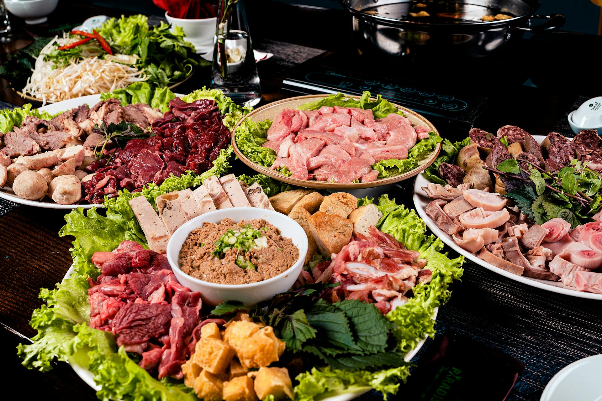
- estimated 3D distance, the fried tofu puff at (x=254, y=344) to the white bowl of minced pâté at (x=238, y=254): 0.098 metres
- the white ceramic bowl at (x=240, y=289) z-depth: 0.521 metres
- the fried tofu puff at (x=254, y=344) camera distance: 0.479 metres
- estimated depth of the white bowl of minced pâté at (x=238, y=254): 0.554 metres
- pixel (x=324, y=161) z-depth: 0.710 metres
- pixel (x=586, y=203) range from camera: 0.654 metres
